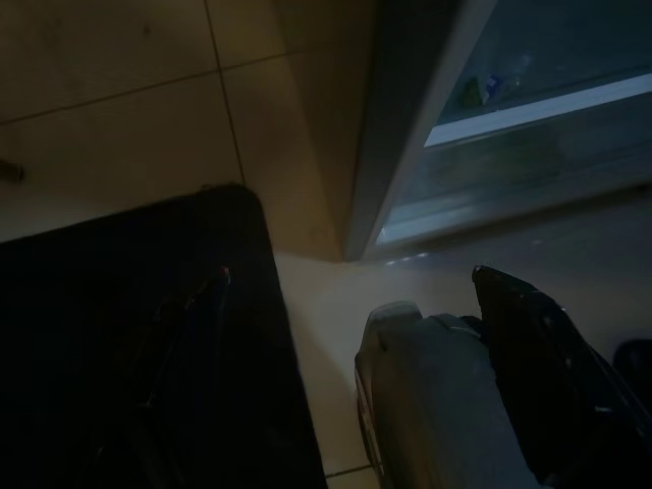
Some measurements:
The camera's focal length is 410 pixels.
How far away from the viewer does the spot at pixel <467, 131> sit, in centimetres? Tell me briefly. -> 25.2 centimetres from the camera.
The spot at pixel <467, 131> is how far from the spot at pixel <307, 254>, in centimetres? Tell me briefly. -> Close to 33.2 centimetres.
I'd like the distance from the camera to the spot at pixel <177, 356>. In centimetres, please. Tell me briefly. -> About 7.6 centimetres from the camera.
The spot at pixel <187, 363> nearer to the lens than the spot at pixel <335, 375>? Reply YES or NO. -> YES
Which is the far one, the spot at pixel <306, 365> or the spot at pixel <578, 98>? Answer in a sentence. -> The spot at pixel <306, 365> sits farther back.
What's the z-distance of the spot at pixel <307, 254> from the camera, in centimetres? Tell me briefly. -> Somewhere near 55.3 centimetres.
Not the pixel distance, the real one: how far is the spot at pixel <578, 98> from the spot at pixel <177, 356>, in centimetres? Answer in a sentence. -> That's roughly 28.1 centimetres.
